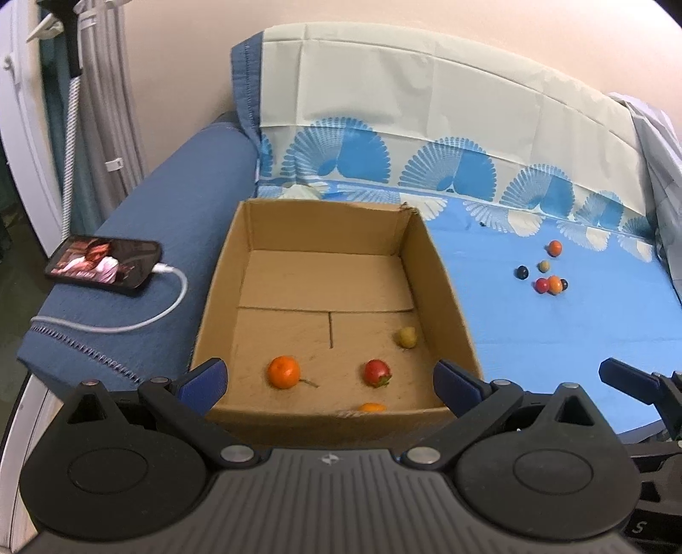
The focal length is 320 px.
The distance from the camera to the surface at (460, 482) is 2in.
Looking through the camera, the sheet @ (532, 336) is about 19in away.
The real-world distance between the phone @ (104, 264) and the cardboard box @ (328, 272) is approximately 13in.
Seen from the camera, of the cardboard box @ (328, 272) and the phone @ (104, 264) the further one is the cardboard box.
In this image, the depth of the surface at (342, 260) is roughly 21in.
When the surface at (294, 118) and the surface at (333, 434) are compared by camera distance, the farther is the surface at (294, 118).
Measured from the camera, the surface at (373, 375) is 14in away.
